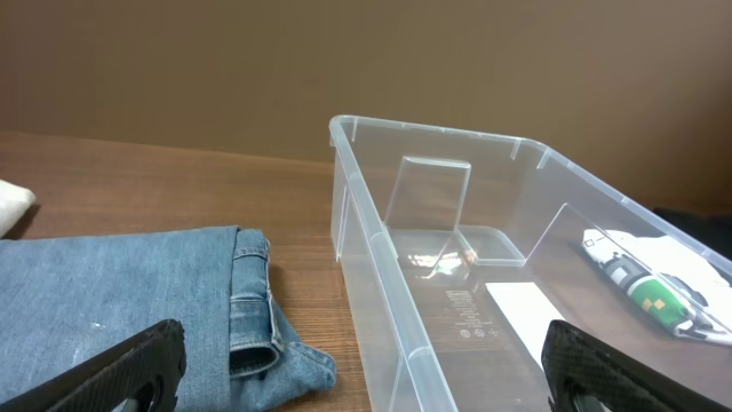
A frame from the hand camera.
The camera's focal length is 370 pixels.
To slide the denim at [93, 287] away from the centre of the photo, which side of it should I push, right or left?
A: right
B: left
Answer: A
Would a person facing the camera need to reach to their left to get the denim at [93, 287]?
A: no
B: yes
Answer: A
